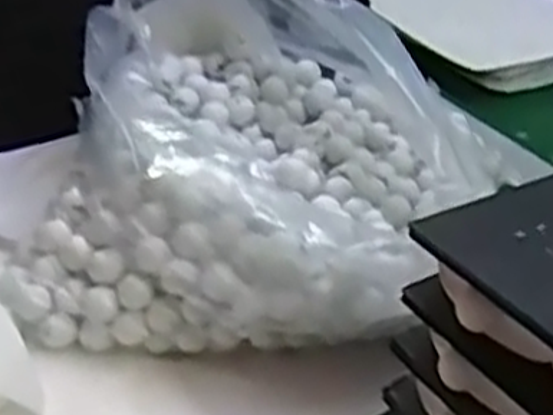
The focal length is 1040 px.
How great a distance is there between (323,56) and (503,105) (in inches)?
8.84

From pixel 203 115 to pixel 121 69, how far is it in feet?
0.17

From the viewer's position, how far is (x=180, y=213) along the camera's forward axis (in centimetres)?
45.8

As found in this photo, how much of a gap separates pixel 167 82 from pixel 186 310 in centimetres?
16.3

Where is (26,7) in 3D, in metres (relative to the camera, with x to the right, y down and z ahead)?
(-0.126, -0.102, 0.545)

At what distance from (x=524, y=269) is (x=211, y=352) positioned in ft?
0.62

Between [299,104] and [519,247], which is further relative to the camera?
[299,104]

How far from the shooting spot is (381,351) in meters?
0.48

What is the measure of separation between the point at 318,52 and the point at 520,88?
0.24 metres

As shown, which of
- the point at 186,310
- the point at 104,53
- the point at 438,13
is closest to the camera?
the point at 186,310

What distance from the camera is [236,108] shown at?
1.900 ft

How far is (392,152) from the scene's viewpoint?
0.56 meters

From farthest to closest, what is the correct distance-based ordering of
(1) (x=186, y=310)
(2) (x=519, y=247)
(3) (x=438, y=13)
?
(3) (x=438, y=13), (1) (x=186, y=310), (2) (x=519, y=247)

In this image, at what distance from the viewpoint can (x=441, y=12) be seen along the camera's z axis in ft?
2.47

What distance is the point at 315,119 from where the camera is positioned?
1.907 ft

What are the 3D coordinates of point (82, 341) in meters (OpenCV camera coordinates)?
(-0.085, 0.059, 0.479)

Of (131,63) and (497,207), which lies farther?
(131,63)

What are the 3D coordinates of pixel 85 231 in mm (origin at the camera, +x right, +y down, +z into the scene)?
(-85, 11, 481)

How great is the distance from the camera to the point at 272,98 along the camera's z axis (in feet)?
1.96

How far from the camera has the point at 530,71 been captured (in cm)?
76.5

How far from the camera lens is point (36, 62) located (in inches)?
22.85

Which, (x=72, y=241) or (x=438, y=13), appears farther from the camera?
(x=438, y=13)

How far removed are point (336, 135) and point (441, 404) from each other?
0.747 ft
